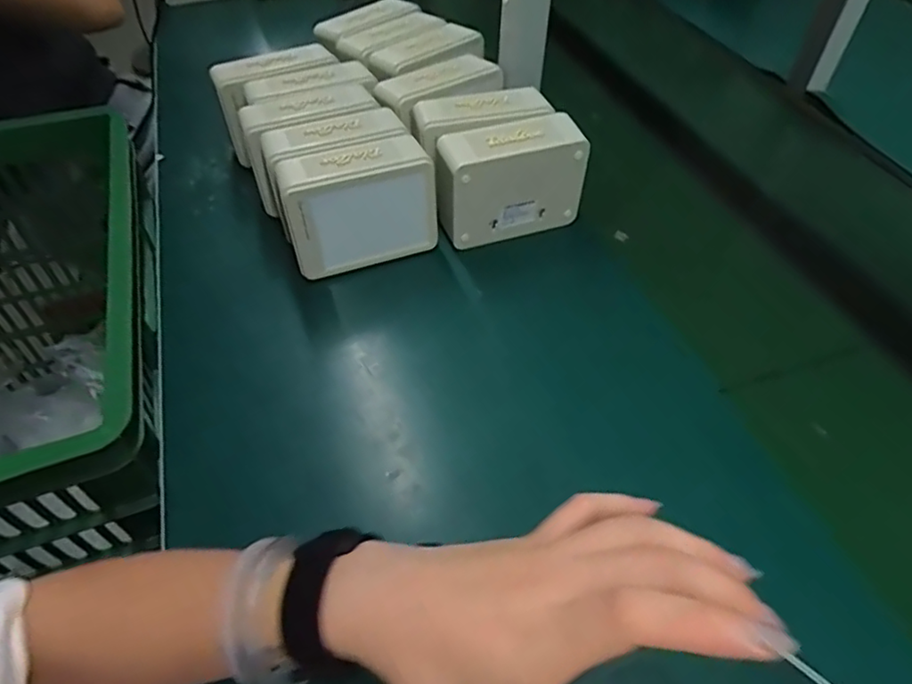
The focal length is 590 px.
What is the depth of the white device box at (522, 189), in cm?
58.3
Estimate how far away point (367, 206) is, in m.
0.531
